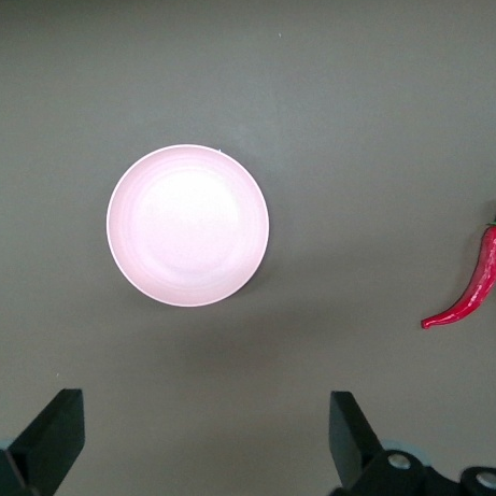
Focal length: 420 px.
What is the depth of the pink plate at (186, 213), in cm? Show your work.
Physical size ≈ 19.6 cm
Edges: (187, 145), (187, 306)
Size in the image = 306 - 145 = 161 px
Distance = focal length · physical size / size in the image = 420 · 19.6 / 161 = 51.1 cm
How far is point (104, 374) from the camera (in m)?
0.553
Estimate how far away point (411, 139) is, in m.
0.519
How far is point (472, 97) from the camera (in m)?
0.513
